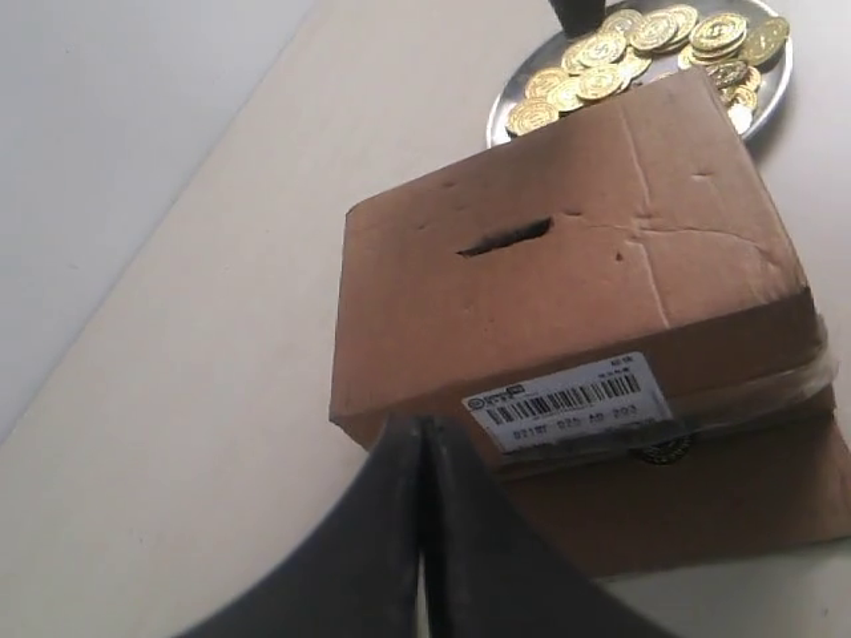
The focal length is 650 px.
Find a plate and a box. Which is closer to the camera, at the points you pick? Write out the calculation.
Plate: pixel (548, 56), depth ≈ 53.1 cm
Box: pixel (599, 269), depth ≈ 26.5 cm
Compare the depths: 26.5 < 53.1
Closer to the camera: box
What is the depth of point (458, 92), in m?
0.574
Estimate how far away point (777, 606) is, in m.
0.266
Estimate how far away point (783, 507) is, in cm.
28.3
